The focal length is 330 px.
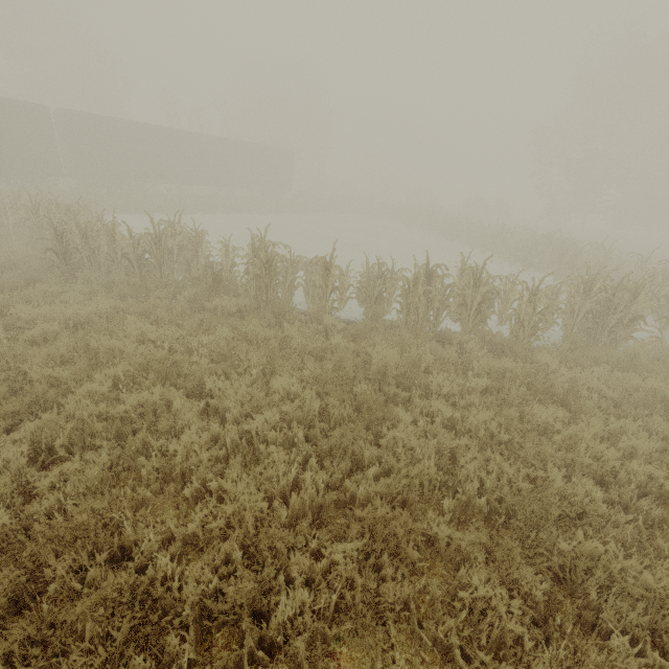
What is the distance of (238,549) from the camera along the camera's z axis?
297 centimetres

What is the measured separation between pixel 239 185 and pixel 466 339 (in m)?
28.9

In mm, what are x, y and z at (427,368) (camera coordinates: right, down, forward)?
(1700, 624, 6148)

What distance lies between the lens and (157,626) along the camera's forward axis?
227 centimetres

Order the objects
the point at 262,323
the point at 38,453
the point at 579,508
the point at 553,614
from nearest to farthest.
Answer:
the point at 553,614 < the point at 579,508 < the point at 38,453 < the point at 262,323

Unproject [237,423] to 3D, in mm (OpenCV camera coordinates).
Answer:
(-1300, 1201, 4496)

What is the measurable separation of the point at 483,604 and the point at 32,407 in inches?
210

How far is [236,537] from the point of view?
3.09 metres

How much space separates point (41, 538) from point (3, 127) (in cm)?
2588

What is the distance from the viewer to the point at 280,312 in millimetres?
7691

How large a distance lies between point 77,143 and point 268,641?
2794cm

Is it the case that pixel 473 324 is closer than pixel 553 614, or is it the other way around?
pixel 553 614

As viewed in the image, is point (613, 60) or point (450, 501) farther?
point (613, 60)

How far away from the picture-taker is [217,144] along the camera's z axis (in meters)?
27.5

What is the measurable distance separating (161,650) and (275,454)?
5.67ft

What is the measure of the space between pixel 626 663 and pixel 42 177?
29.6m

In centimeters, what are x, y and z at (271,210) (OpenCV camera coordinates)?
(-600, -1175, 3172)

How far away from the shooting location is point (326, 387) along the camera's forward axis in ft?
17.3

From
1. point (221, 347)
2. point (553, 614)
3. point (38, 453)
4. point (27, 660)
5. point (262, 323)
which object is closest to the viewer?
point (27, 660)

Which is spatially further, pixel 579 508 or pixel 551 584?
pixel 579 508
